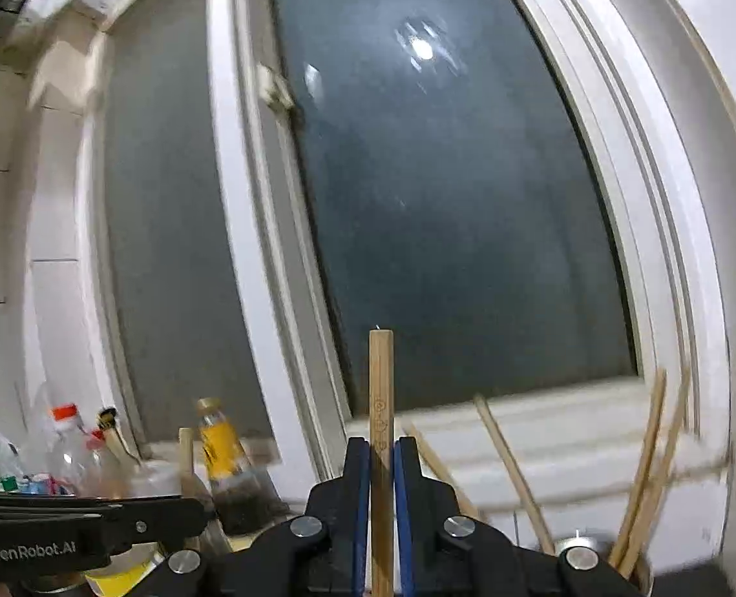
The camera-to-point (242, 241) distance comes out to 17 inches.
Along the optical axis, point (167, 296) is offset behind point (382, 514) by 16 inches.
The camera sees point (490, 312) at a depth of 16 inches.
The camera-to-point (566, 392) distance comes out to 14 inches.
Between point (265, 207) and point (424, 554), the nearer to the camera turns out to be point (424, 554).
